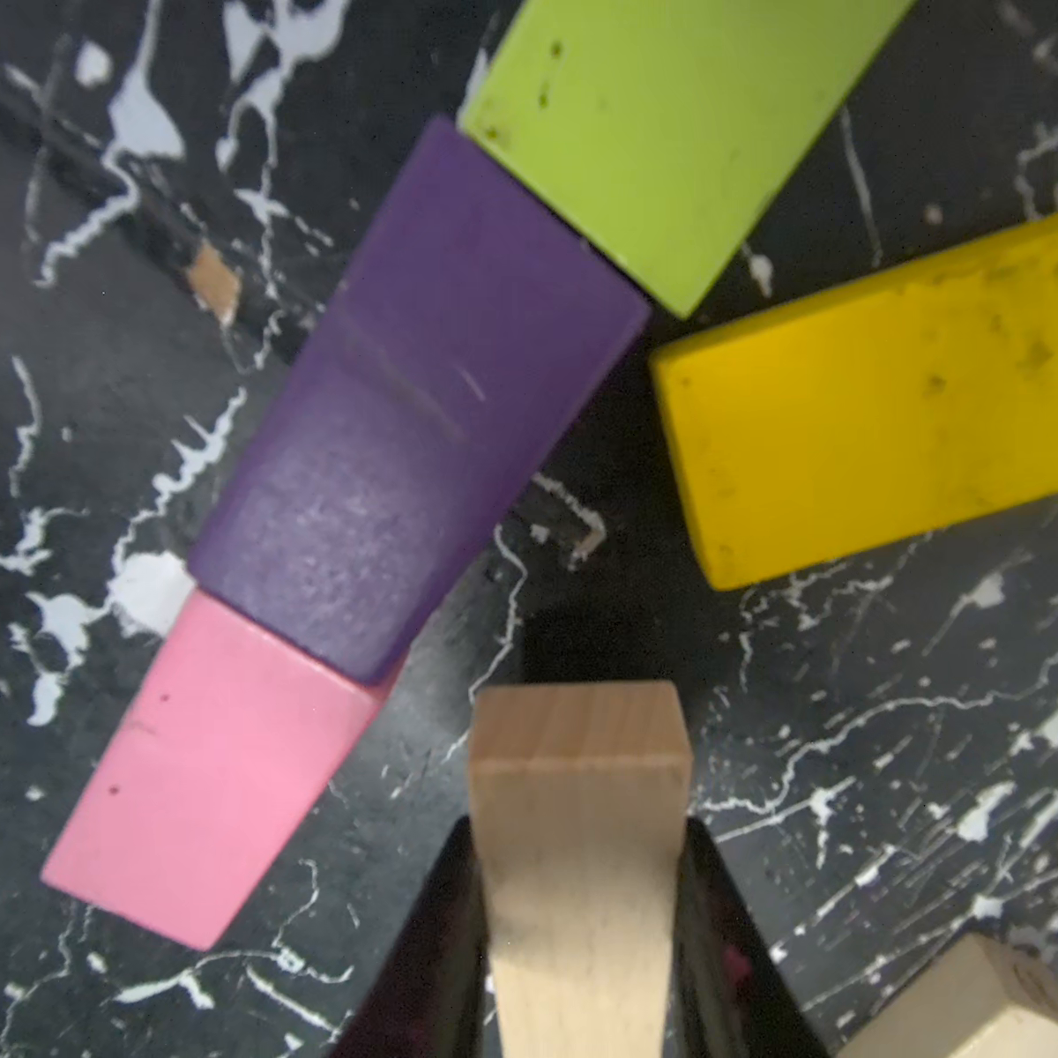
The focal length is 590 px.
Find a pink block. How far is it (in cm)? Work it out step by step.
Location: (201, 779)
Opposite edges: (119, 729), (297, 825)
Apparent size = √((297 - 119)² + (825 - 729)²) = 202 px
Real size ≈ 2.8 cm
Distance from the camera = focal length · real size / apparent size = 590 · 2.8 / 202 = 8.2 cm
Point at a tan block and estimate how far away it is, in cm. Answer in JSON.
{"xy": [577, 787], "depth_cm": 7.6}
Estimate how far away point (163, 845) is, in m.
0.091
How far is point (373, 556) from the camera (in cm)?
7.5
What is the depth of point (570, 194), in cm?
6.1
